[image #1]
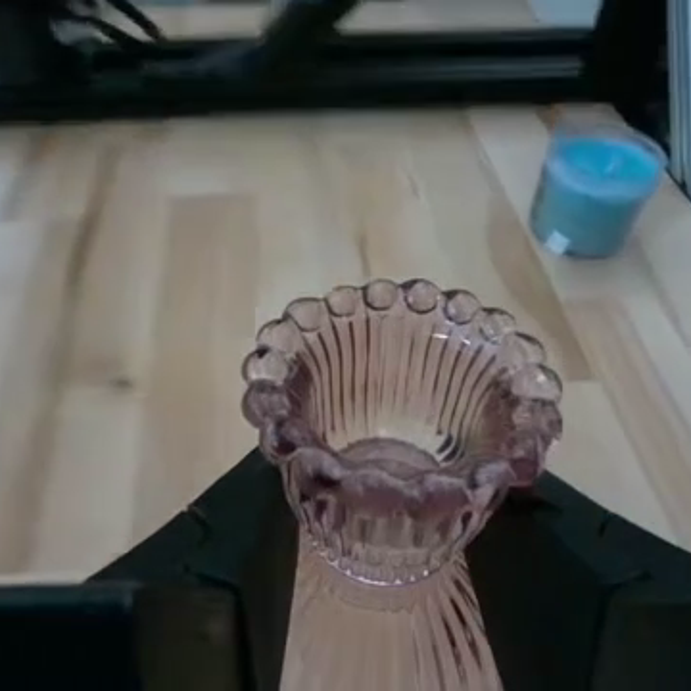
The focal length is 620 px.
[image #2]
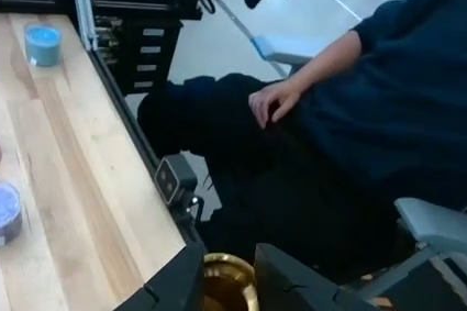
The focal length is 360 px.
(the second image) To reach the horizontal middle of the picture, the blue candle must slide right.
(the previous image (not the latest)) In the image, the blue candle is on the right.
